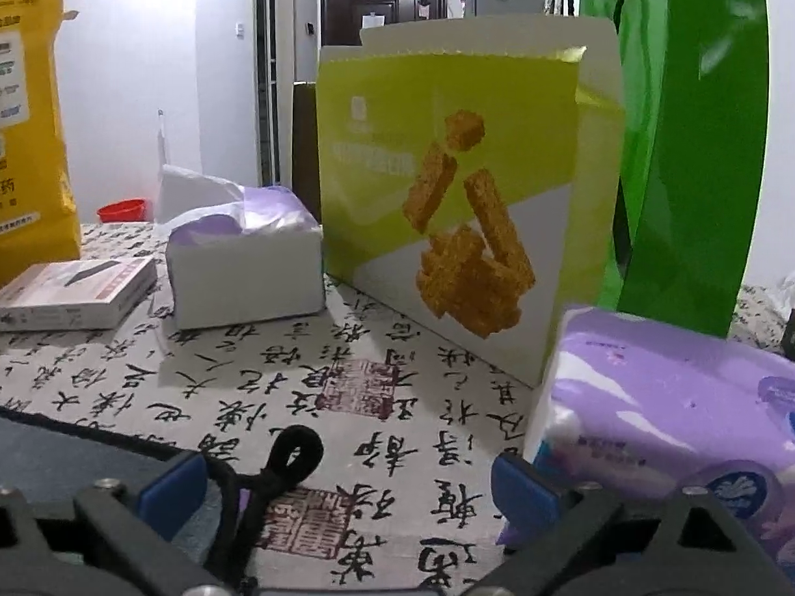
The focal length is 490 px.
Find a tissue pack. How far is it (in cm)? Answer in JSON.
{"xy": [242, 259], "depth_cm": 28.9}
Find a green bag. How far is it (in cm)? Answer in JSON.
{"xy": [691, 25], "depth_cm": 17.2}
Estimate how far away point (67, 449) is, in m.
0.19
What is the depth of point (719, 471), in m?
0.11
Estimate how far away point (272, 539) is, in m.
0.17
